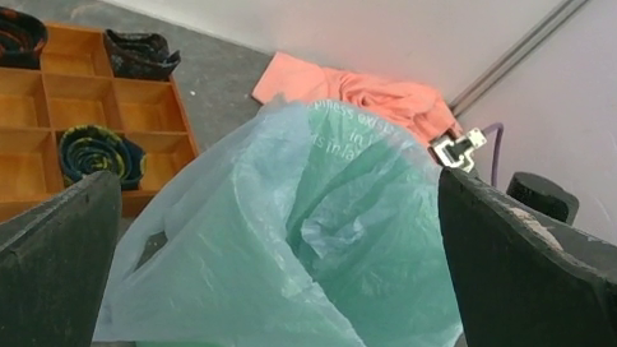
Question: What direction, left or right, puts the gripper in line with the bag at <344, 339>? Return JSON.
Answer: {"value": "right"}

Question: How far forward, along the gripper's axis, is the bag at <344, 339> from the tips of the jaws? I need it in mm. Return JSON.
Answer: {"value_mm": 28}

